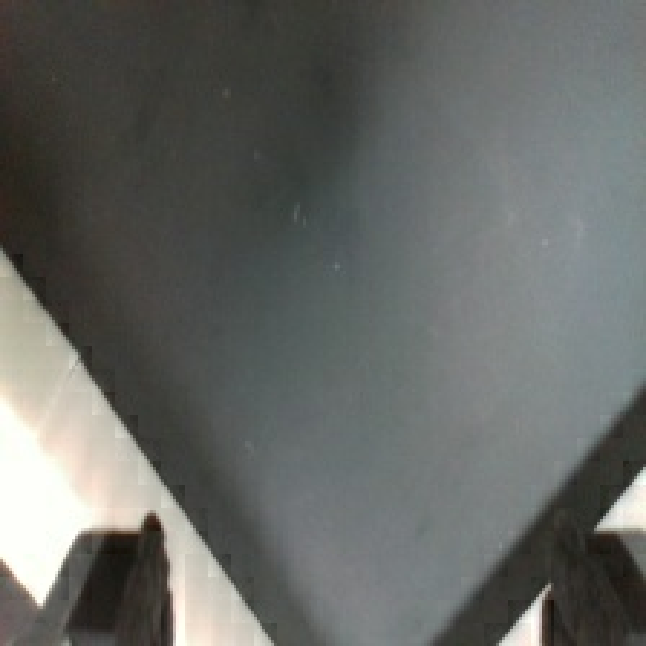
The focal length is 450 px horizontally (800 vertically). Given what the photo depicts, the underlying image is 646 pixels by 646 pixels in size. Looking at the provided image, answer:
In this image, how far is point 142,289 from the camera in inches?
5.35

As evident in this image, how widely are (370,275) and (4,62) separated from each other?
0.106 meters

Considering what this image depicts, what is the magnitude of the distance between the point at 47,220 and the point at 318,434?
88 mm

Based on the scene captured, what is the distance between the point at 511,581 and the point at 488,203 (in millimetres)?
85

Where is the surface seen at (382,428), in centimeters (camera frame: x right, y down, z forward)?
(1.8, 2.1, 15.4)

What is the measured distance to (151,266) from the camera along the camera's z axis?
0.442 ft

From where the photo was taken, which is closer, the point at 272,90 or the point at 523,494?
the point at 272,90

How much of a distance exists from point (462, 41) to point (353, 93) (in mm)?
33

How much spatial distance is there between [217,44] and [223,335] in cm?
4.8

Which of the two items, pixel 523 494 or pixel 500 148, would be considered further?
pixel 523 494

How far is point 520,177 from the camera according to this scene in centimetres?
14.2

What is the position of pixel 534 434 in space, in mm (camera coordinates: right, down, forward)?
(73, 23, 162)

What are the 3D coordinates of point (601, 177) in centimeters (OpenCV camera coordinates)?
(8.6, -2.5, 14.4)

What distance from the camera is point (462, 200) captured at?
0.463ft

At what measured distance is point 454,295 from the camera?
14.7 cm

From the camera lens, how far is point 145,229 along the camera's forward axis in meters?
0.132

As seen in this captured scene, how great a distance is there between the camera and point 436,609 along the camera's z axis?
0.173 meters

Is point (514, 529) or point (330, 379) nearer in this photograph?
point (330, 379)

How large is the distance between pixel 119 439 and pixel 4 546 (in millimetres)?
40

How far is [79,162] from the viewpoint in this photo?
0.416 feet

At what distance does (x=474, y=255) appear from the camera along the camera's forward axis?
0.476 feet
